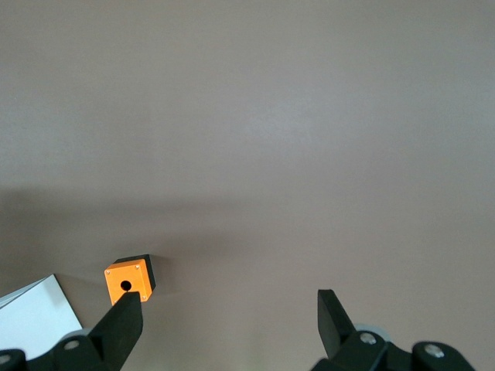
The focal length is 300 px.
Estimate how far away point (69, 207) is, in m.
0.631
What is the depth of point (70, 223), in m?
0.635
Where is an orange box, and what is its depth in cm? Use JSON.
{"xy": [131, 273], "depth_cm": 58.7}
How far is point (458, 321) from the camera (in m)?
0.688
